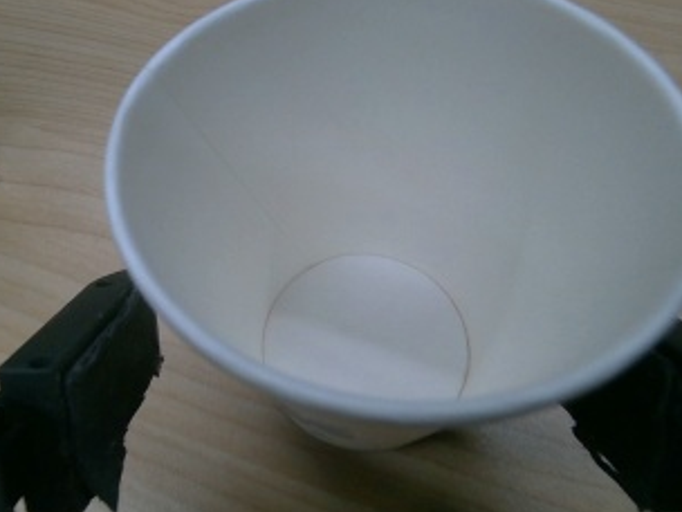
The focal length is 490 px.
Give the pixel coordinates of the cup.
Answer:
(407, 212)

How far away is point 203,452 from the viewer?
0.117m

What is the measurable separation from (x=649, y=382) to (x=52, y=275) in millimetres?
148

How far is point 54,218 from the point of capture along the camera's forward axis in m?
0.150

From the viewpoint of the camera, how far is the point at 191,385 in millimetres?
125

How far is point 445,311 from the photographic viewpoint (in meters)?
0.116

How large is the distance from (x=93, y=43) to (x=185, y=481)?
0.580 ft

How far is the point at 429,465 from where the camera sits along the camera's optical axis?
0.117 m

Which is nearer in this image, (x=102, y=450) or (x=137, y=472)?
(x=102, y=450)

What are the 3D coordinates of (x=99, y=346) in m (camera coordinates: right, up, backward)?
(-0.035, -0.013, -0.067)

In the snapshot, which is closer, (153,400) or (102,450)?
(102,450)

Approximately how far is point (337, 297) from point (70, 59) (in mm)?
158

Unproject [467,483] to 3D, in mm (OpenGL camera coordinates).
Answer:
(29, -53, -116)

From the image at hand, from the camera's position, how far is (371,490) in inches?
4.49

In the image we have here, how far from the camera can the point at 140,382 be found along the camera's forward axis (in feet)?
0.261

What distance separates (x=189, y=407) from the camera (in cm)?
12.2

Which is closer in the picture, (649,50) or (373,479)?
(373,479)

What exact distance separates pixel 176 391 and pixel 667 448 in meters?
0.103
